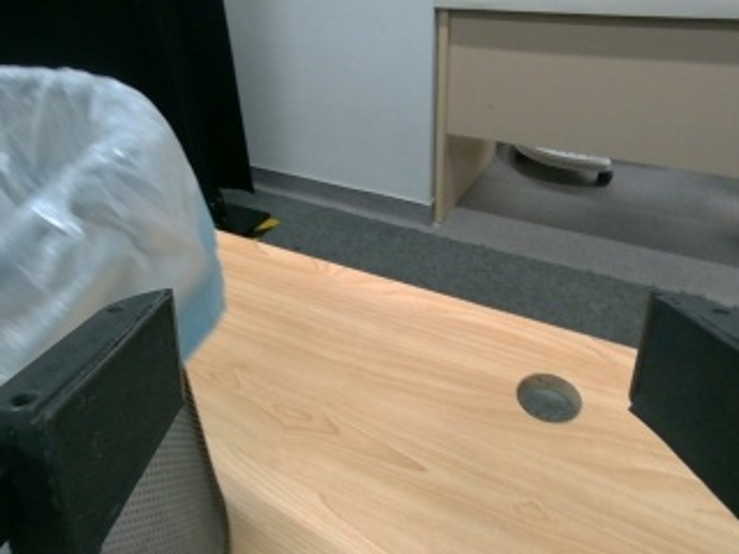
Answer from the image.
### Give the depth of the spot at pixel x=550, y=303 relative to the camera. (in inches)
55.0 in.

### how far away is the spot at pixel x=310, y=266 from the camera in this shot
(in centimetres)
56.4 cm.

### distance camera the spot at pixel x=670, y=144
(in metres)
1.265 m.

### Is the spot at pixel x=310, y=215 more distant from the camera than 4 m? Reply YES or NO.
NO.

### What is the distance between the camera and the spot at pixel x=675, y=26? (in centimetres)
112.6 cm.

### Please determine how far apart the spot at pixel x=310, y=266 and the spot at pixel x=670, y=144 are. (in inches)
44.4 in.

